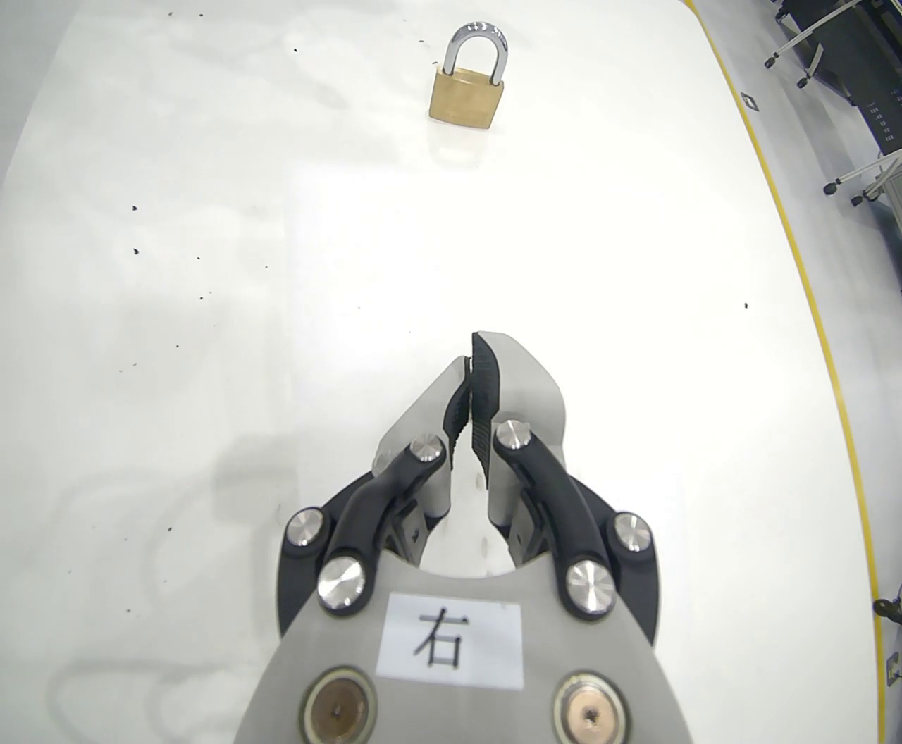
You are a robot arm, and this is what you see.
Operator: How far is the brass padlock from me, looking through this camera, in centimetres?
Robot: Its depth is about 22.2 cm.
Operator: Tell me how wide the brass padlock is. Measure in centimetres.
Robot: 4.0 cm, roughly.
